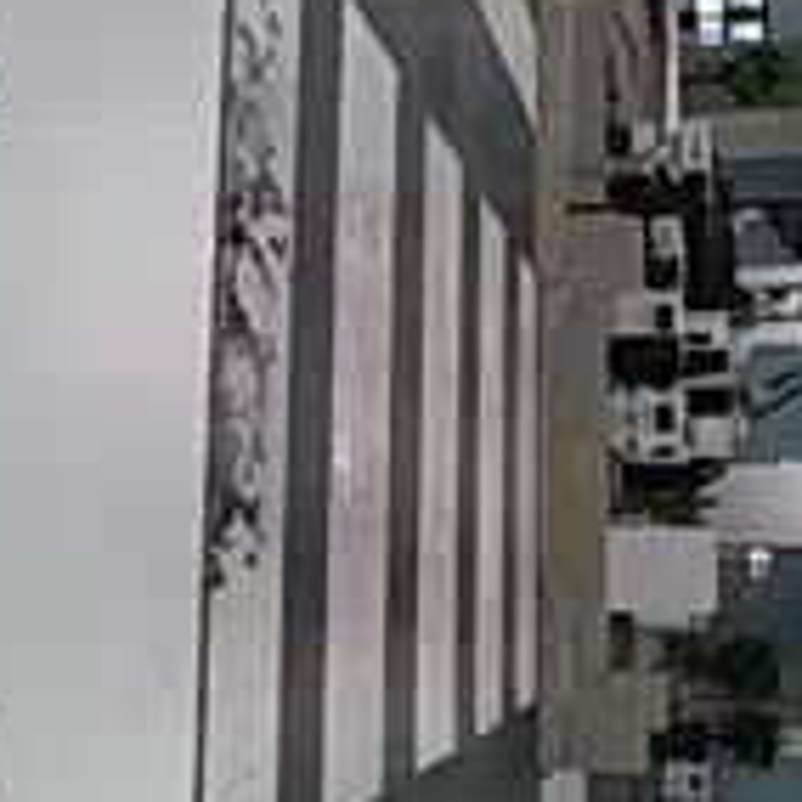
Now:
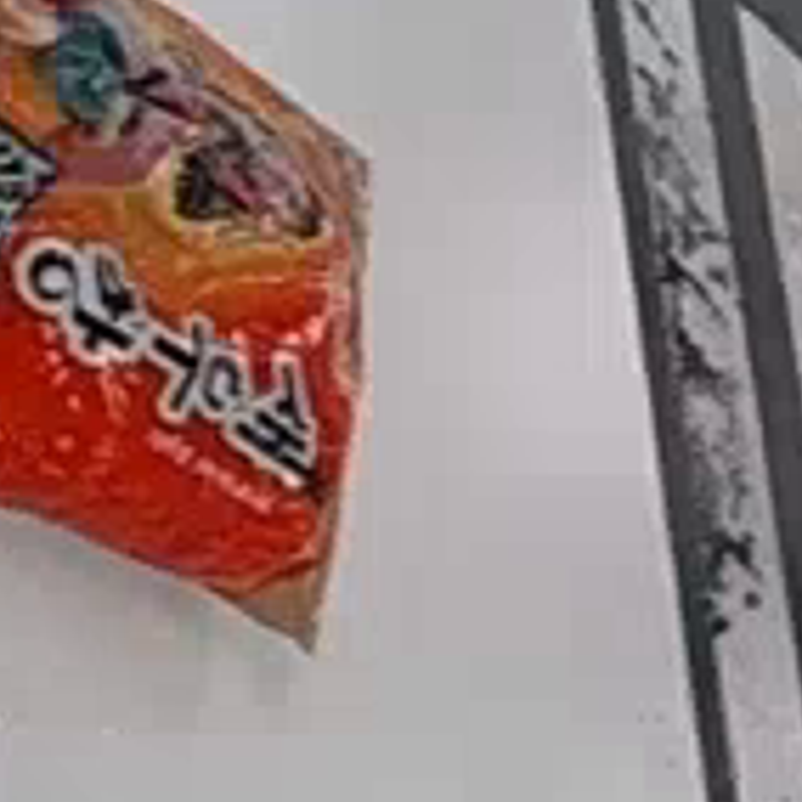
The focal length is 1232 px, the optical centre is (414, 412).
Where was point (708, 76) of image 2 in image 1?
[306, 53]
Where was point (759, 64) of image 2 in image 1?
[354, 56]
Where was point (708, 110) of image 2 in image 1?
[297, 85]
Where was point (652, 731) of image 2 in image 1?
[160, 687]
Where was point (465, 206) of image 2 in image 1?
[79, 185]
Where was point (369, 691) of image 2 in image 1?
out of view
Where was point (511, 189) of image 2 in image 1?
[122, 175]
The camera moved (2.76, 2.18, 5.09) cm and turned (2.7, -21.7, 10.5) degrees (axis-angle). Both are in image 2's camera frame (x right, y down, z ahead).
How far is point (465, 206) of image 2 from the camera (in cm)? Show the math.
Match in image 1: (79, 185)
Lens distortion: small
Without the rotation = (79, 185) rotated by (-2.7, 21.7, -10.5) degrees = (523, 272)
Parallax in y = 272 − 206 = 66 px
Pixels from centre = 272 − 412 = -140 px
Depth = (focal length × move down − pixels from centre × move ahead) ÷ parallax = (1232 × 2.18 − (-140) × 5.09) ÷ 66 = (2685.76 − (-712.6)) ÷ 66 = 3398.36 ÷ 66 = 51.5 cm
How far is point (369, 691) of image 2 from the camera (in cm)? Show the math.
Match in image 1: out of view, so can't triangulate
Depth ≈ 40.2 cm
